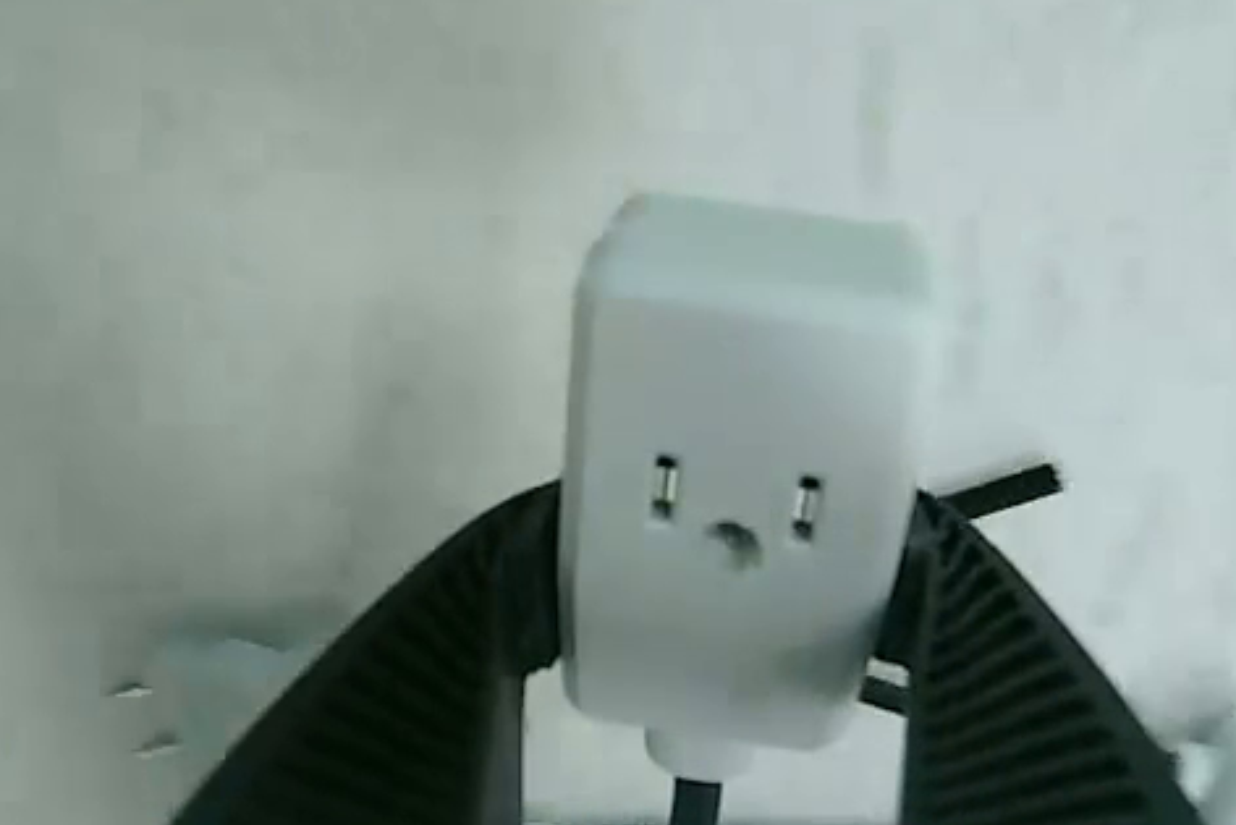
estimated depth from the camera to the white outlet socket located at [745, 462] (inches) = 4.4
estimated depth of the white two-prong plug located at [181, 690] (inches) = 9.2
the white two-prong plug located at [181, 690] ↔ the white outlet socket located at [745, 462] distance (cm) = 17.1
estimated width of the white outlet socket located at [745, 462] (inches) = 1.3
